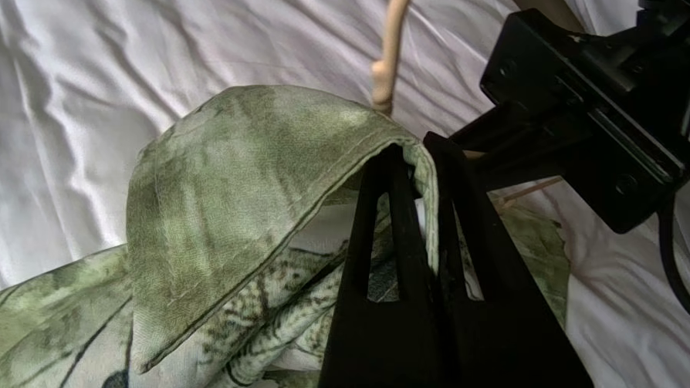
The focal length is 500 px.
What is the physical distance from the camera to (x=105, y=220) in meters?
0.352

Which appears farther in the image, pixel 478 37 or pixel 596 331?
pixel 478 37

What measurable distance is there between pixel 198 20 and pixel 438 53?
0.247 metres

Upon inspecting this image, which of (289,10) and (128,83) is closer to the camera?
(128,83)

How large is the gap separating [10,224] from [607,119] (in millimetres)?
356

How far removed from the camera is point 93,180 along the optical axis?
362 mm

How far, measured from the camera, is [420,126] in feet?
1.575

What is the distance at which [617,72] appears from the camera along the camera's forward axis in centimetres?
20.0

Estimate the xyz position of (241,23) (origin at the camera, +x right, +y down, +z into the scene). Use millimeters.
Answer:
(-96, -159, 462)

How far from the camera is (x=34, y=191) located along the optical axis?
347 millimetres

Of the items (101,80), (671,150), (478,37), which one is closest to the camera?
(671,150)

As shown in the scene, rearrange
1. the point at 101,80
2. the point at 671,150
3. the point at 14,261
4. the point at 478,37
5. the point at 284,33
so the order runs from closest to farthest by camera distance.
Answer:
the point at 671,150, the point at 14,261, the point at 101,80, the point at 284,33, the point at 478,37

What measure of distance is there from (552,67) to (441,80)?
0.312 metres

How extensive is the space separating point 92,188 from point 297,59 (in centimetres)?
21.0

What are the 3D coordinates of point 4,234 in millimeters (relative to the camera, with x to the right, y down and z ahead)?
(-219, 26, 331)

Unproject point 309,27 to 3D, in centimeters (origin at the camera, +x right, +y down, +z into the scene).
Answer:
(-3.5, -16.4, 48.7)

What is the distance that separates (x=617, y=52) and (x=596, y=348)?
314 millimetres

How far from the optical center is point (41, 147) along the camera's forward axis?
361 millimetres

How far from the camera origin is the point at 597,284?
1.503 ft

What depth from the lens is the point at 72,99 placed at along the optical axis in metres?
0.385

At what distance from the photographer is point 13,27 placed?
39.4 centimetres

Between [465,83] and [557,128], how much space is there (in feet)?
1.097

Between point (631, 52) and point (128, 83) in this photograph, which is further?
point (128, 83)
